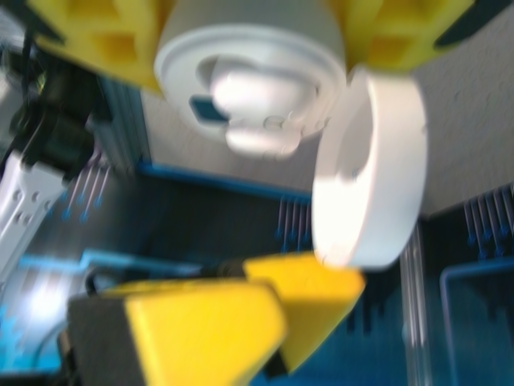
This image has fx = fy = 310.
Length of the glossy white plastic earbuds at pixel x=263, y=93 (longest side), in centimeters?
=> 2.0
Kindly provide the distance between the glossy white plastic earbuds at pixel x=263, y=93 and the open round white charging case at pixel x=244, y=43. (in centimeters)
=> 1.0
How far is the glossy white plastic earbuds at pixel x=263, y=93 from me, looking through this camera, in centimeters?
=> 5.6
